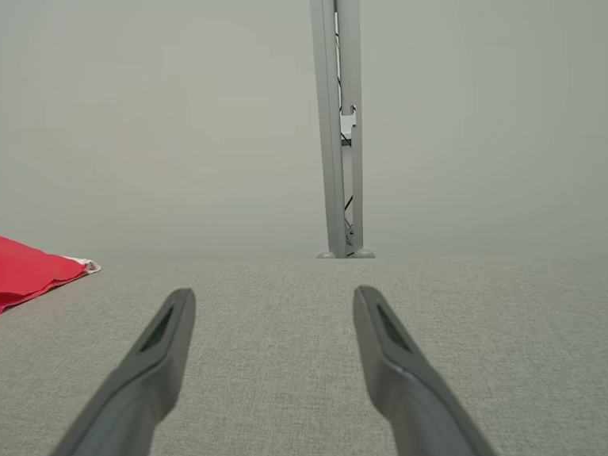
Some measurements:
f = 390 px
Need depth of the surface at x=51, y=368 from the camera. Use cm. Its depth is about 29.1 cm.
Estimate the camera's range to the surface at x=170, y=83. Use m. Its depth is about 0.678 m.
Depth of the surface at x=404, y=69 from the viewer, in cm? Estimated at 63.8 cm.
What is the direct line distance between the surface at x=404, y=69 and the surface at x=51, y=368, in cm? The distance is about 61.2 cm.
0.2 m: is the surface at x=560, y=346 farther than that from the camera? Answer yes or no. Yes
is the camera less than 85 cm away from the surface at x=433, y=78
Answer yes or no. Yes
